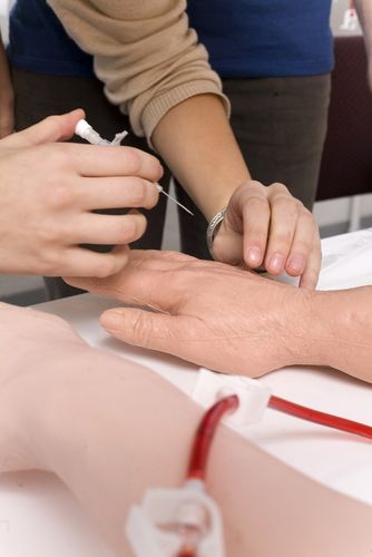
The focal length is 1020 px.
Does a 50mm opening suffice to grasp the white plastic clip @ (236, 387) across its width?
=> yes
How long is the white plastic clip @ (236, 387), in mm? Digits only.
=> 43
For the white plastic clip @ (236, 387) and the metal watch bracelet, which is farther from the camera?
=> metal watch bracelet
